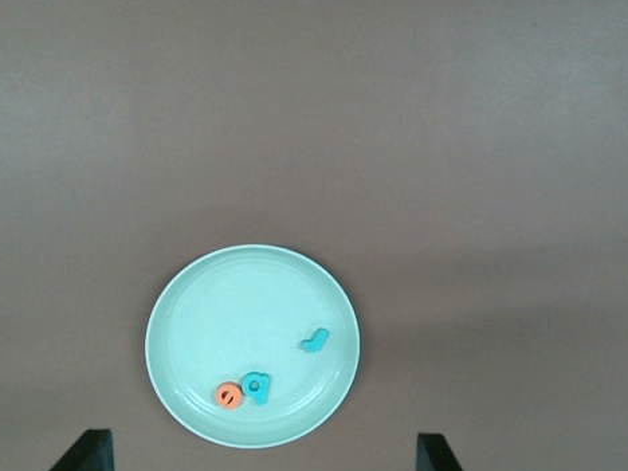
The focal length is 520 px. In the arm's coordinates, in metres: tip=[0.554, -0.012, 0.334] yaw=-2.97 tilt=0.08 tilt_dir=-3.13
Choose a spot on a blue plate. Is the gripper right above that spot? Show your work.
Blue plate: at (251, 307)
Where the gripper would land: (261, 274)
Error right in the picture ≈ -0.011 m
Error up in the picture ≈ -0.034 m
Picture right, in the arm's axes = (cos(yaw), sin(yaw)) = (cos(-2.97), sin(-2.97)) = (-0.985, -0.171)
Picture up, in the arm's axes = (-sin(yaw), cos(yaw)) = (0.171, -0.985)
Move = error right * picture right + error up * picture up = -0.011 * (-0.985, -0.171) + (-0.034) * (0.171, -0.985) = (0.005, 0.035) m
Goal = tip + move = (0.554, -0.012) + (0.005, 0.035) = (0.559, 0.023) m
Length of the move = sqrt(0.005^2 + 0.035^2) = 0.035 m
Lined up (within 0.02 m)? 0.035 >= 0.02, so no
